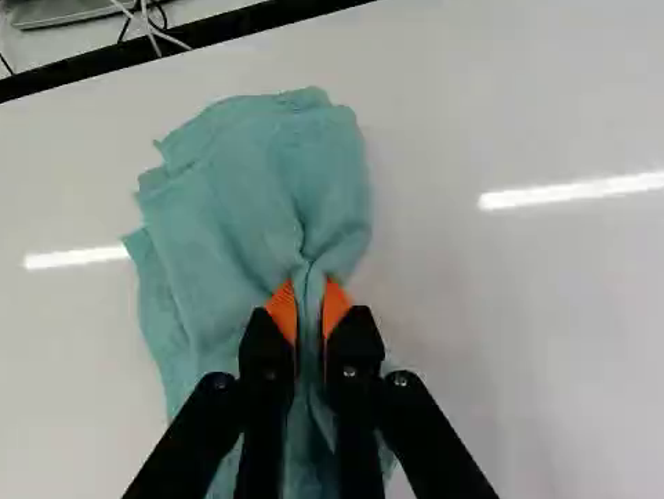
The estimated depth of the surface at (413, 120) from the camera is 239 mm.
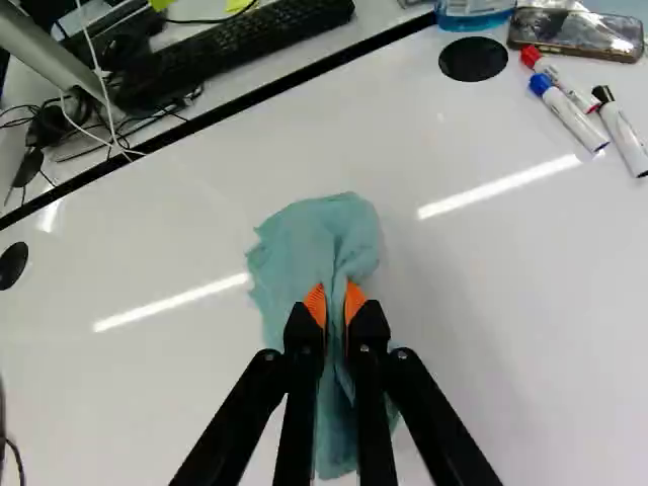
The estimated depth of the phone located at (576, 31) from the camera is 302 mm.
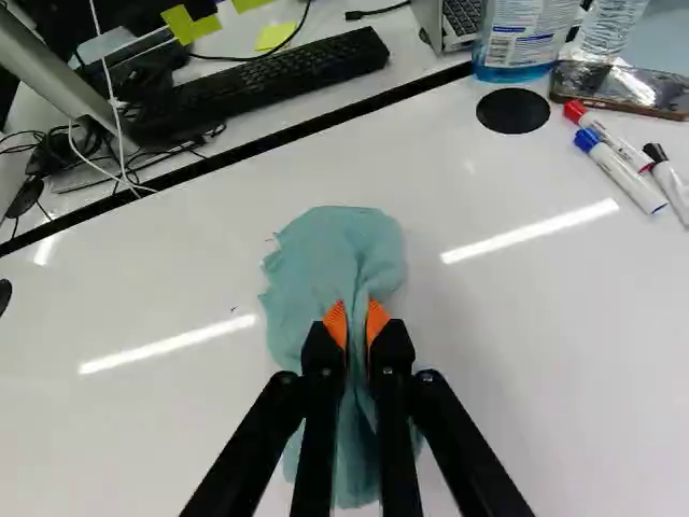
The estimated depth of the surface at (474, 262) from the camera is 268 mm.
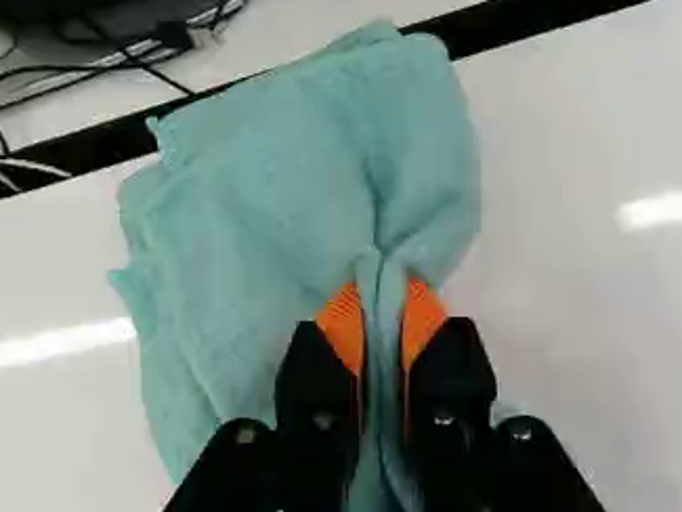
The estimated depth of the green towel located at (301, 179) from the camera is 203 mm.
